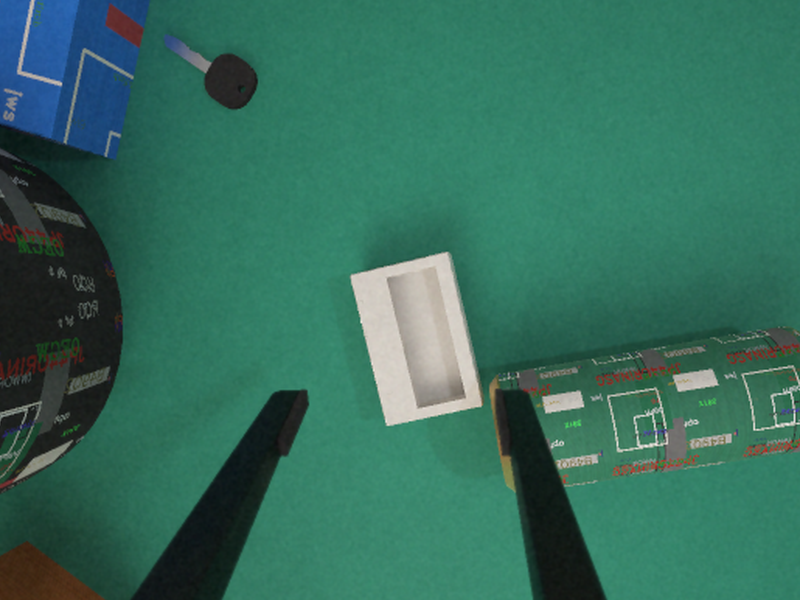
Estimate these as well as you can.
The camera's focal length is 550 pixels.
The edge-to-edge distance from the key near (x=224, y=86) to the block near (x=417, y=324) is 101 mm.
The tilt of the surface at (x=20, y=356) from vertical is 1 deg.
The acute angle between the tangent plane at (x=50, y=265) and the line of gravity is 2 deg.
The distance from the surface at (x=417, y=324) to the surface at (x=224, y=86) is 150 mm.
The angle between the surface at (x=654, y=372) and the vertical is 40 deg.
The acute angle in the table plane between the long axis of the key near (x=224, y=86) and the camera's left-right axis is 34 deg.
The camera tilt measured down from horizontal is 80 deg.
